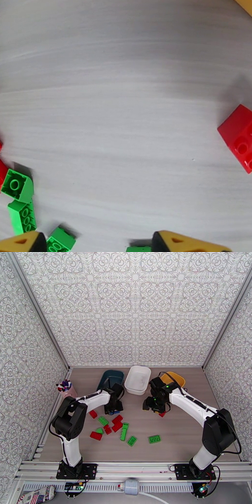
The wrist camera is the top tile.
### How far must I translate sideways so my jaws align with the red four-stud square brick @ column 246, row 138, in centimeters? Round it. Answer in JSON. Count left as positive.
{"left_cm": -9}

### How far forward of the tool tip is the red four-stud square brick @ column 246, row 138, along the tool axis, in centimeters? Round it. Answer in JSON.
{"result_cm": 4}

